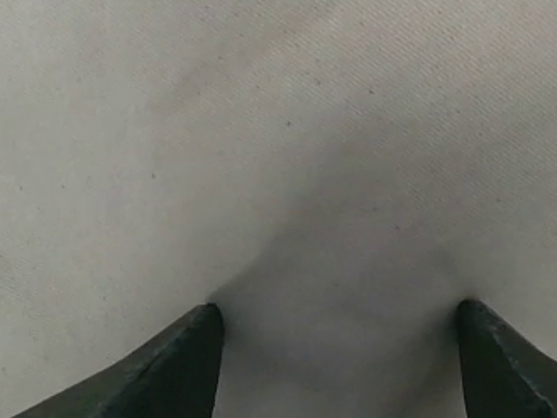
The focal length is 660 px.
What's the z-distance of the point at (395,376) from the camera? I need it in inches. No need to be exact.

6 inches or so.

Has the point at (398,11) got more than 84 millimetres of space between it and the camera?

Yes

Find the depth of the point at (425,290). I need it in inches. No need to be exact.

Approximately 6 inches.

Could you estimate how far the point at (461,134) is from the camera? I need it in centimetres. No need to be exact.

Roughly 14 centimetres.

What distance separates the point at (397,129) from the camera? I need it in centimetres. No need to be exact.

Close to 14 centimetres.

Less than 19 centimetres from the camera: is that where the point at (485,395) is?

Yes

